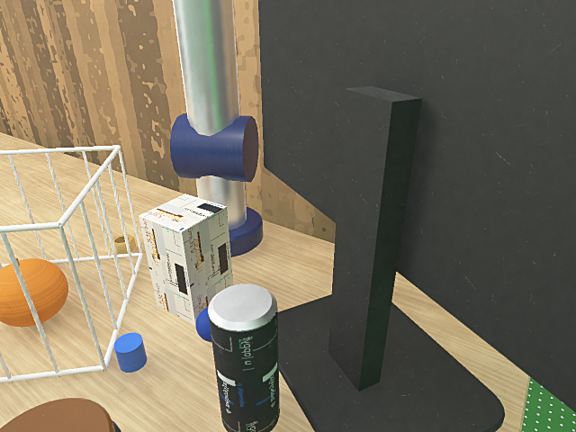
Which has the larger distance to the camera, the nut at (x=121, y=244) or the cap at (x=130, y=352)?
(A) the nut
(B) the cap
A

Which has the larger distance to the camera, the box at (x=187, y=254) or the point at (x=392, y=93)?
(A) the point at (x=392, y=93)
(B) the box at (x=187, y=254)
B

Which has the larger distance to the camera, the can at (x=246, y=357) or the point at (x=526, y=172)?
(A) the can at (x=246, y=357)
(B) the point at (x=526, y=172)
A

